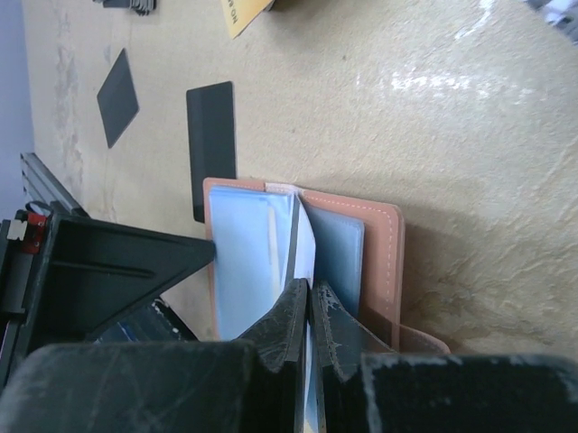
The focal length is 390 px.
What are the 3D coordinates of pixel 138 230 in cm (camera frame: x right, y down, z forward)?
(-8.1, 0.8, 21.7)

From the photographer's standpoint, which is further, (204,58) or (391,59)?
(204,58)

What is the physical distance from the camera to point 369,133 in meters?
0.153

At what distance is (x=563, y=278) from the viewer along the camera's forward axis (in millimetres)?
107

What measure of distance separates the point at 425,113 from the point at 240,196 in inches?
4.03

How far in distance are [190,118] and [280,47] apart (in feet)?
0.310

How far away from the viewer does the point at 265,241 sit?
0.637ft

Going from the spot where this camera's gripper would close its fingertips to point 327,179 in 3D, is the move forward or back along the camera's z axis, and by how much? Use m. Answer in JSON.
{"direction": "forward", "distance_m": 0.026}

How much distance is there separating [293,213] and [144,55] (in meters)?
0.203

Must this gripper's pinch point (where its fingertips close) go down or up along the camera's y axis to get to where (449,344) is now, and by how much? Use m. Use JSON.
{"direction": "down", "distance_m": 0.018}

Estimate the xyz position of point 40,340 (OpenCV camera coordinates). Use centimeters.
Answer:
(-11.9, 6.0, 19.5)

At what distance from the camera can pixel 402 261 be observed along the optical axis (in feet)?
0.448

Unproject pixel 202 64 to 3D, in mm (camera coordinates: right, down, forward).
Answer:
(-51, -91, 239)

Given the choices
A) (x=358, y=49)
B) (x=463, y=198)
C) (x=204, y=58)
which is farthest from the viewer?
(x=204, y=58)

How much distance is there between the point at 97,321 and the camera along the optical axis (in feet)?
0.685

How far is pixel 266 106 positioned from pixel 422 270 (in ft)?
0.367

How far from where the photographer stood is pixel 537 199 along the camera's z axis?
11.0 cm

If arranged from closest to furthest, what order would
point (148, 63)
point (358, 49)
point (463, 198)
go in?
point (463, 198)
point (358, 49)
point (148, 63)

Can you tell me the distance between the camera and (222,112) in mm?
229

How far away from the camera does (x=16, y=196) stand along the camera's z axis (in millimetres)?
694

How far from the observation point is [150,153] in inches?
12.32

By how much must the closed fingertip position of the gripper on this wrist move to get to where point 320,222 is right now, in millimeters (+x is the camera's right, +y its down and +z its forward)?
(5, -26, 15)

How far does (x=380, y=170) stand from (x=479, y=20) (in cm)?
6.0

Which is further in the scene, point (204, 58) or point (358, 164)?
point (204, 58)

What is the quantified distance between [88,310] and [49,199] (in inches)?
17.65

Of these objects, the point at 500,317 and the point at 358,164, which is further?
the point at 358,164

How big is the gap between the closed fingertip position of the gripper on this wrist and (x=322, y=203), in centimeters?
3.6
